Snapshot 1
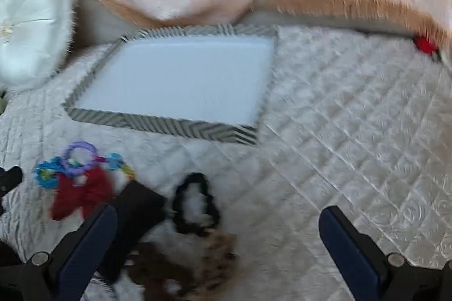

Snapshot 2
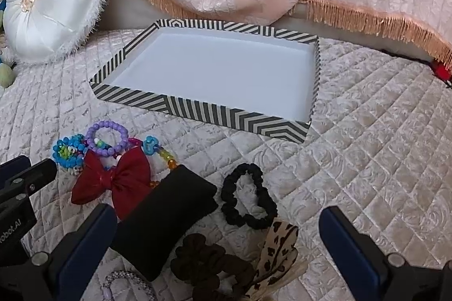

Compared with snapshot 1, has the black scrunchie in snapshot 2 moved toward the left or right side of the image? Right.
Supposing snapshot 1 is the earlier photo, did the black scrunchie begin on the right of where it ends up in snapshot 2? No.
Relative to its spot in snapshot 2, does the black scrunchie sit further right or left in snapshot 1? Left.
